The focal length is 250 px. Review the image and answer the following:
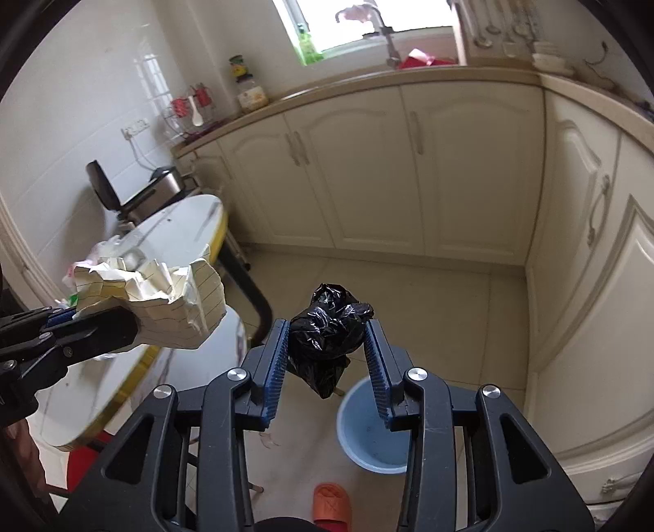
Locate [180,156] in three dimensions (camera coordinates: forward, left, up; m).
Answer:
(1.196, 0.834, 0.611)

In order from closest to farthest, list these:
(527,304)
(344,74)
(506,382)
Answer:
(506,382), (527,304), (344,74)

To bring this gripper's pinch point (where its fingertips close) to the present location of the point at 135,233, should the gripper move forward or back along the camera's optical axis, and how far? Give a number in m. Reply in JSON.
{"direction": "forward", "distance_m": 0.352}

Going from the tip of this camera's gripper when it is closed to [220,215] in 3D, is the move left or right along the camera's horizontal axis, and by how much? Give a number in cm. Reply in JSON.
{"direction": "left", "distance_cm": 14.6}

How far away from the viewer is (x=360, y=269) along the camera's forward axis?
1.146 metres

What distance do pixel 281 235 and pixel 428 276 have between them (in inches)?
29.70

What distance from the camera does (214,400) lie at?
61 millimetres

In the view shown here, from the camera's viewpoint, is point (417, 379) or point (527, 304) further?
point (527, 304)

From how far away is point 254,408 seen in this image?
0.210 feet

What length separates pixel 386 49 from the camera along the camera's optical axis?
86.8 centimetres

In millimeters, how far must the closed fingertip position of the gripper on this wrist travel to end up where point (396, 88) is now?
730

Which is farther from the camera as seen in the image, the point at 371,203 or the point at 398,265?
the point at 398,265

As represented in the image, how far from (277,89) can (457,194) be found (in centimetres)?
119.3

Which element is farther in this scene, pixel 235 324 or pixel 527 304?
pixel 527 304

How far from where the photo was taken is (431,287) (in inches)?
37.34

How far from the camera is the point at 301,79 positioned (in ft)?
3.779

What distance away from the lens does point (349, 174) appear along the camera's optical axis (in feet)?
2.866

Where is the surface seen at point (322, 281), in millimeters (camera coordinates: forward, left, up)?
(1167, 5, -91)

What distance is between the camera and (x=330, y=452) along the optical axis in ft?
2.016

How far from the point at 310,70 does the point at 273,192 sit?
0.760m

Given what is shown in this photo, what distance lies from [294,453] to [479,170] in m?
1.071

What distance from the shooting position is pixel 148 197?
0.901m

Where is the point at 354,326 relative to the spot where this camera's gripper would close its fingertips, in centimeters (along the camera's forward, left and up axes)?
(-1.9, -1.3, 0.7)

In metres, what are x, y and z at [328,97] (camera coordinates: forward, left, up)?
(0.688, -0.017, 0.529)

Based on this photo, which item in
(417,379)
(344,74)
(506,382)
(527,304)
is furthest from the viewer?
(344,74)

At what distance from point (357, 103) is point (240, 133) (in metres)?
0.536

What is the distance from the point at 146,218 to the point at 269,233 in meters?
0.654
